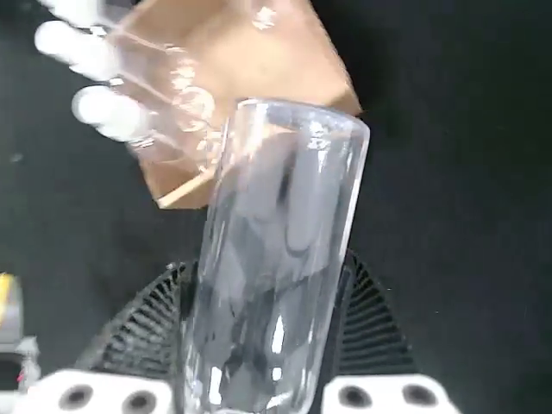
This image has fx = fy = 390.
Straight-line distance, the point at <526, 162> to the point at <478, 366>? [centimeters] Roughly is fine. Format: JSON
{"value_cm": 13}

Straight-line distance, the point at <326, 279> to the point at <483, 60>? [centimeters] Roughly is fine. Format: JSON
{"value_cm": 21}

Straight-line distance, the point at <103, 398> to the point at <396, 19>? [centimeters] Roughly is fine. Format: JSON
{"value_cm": 28}

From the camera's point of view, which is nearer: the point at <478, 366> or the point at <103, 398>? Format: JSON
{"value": "point at <103, 398>"}

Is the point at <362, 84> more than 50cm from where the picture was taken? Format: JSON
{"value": false}

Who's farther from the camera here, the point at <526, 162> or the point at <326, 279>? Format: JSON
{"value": "point at <526, 162>"}

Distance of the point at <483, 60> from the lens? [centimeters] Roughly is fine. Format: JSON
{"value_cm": 24}

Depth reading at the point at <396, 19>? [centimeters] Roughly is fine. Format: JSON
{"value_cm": 27}

